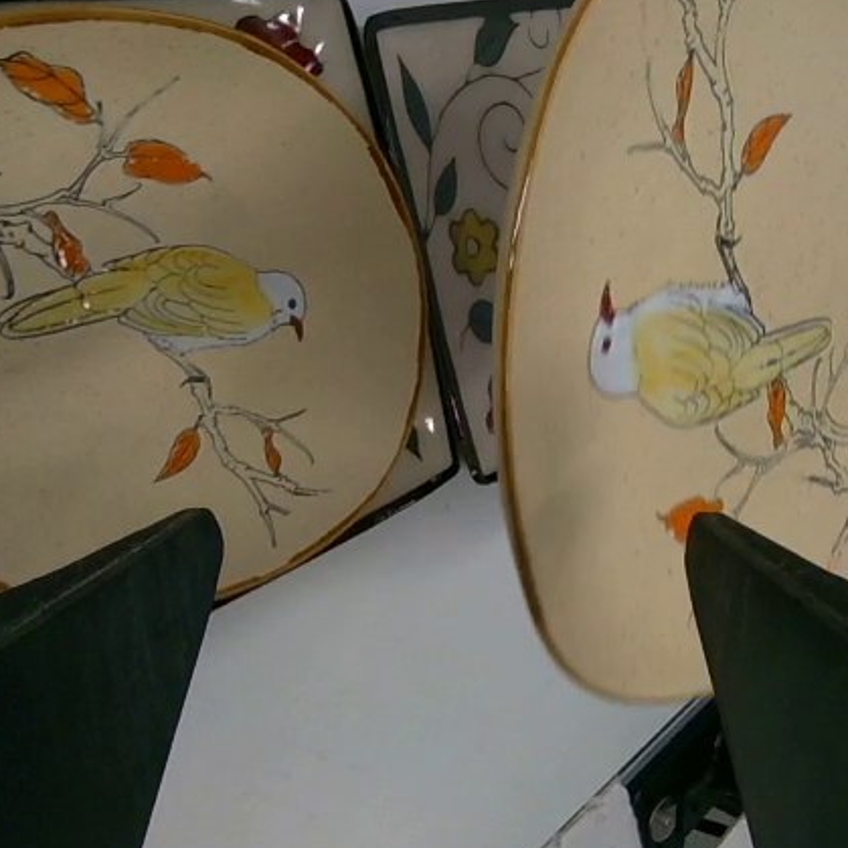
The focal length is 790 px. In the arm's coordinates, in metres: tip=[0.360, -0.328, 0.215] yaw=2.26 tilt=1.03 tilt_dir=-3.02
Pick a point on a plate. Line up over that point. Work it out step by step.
Plate: at (753, 154)
Spot straight below the gripper: (153, 456)
Gap right in the image ≈ 0.091 m
Gap up in the image ≈ 0.084 m
Image right, in the arm's axes = (cos(yaw), sin(yaw)) = (cos(2.26), sin(2.26)) = (-0.636, 0.772)
Image up, in the arm's axes = (-sin(yaw), cos(yaw)) = (-0.772, -0.636)
Move = gap right × image right + gap up × image up = 0.091 × (-0.636, 0.772) + 0.084 × (-0.772, -0.636) = (-0.123, 0.017) m
Target = tip + move = (0.360, -0.328) + (-0.123, 0.017) = (0.237, -0.311) m
Distance to move = √((-0.123)² + 0.017²) = 0.124 m
Already lined up (within 0.02 m)? 0.124 ≥ 0.02, so no
